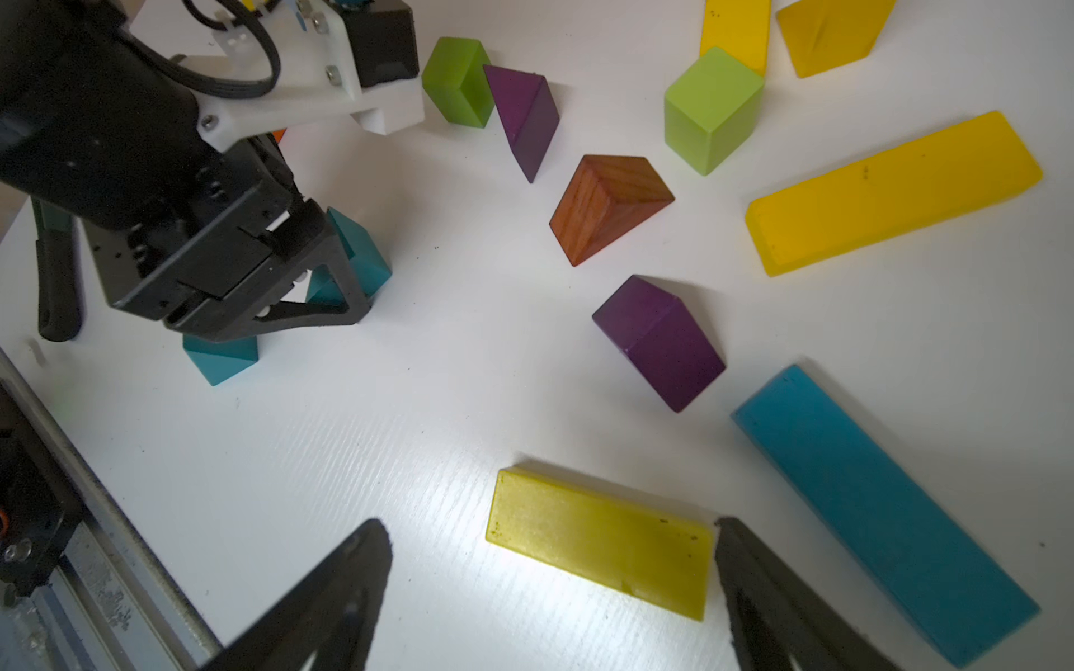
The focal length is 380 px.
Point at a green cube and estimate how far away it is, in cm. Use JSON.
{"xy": [714, 99], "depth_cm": 16.0}
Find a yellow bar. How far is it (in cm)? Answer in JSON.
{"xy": [967, 166], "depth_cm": 13.9}
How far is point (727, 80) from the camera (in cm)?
16.0
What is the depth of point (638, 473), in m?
0.165
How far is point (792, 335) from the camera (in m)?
0.159
